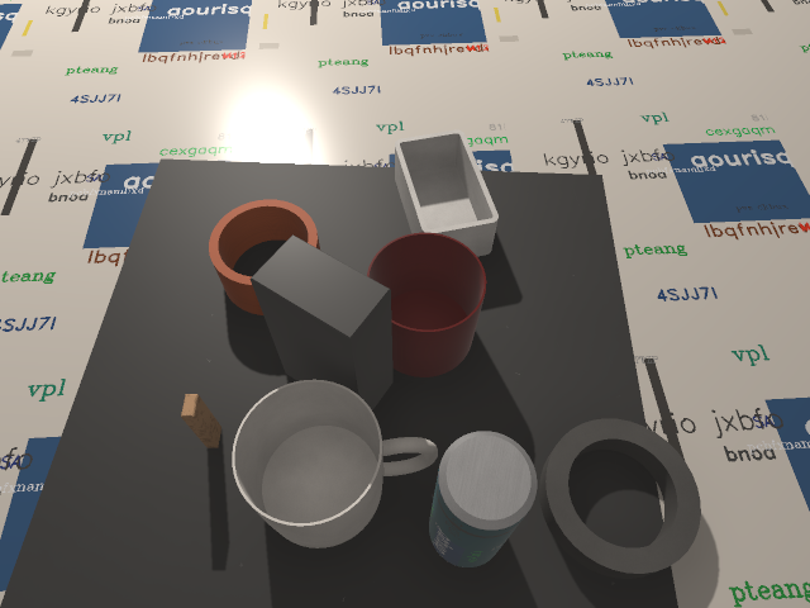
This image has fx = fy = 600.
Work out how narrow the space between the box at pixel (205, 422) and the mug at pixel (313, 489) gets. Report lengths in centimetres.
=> 4.0 centimeters.
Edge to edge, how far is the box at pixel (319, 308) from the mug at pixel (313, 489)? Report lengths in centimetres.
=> 0.8 centimeters.
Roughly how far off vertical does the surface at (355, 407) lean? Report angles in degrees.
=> 1°.
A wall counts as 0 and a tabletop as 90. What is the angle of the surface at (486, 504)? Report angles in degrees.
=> 90°.
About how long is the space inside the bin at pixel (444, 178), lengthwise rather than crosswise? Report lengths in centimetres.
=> 10.9 centimeters.
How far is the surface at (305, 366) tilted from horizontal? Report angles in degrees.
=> 90°.
